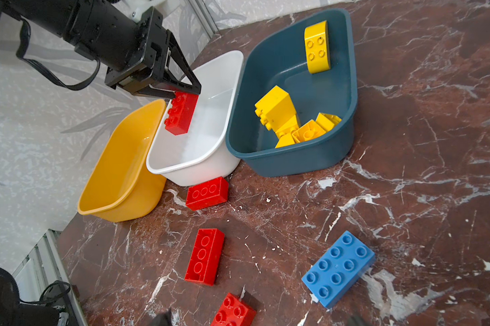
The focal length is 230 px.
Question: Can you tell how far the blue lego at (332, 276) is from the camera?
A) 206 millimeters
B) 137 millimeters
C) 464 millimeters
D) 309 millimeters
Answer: A) 206 millimeters

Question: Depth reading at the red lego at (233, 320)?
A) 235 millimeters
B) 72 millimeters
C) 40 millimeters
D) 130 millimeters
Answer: A) 235 millimeters

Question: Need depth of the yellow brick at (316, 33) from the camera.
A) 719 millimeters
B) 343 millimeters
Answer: B) 343 millimeters

